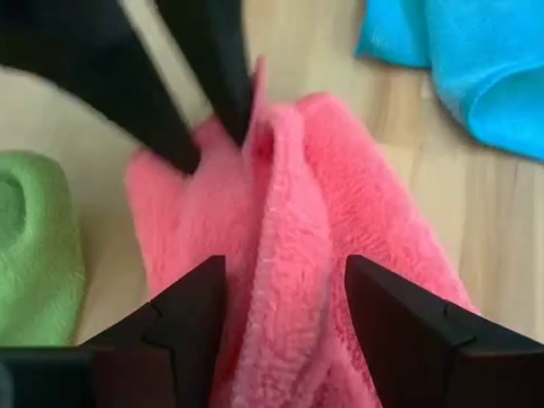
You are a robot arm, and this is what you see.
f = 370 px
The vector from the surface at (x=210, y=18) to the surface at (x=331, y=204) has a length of 7.2 cm.
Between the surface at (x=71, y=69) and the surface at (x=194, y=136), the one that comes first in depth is the surface at (x=71, y=69).
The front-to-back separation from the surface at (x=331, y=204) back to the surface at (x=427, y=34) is 3.1 cm.
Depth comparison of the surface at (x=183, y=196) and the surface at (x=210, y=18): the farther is the surface at (x=183, y=196).
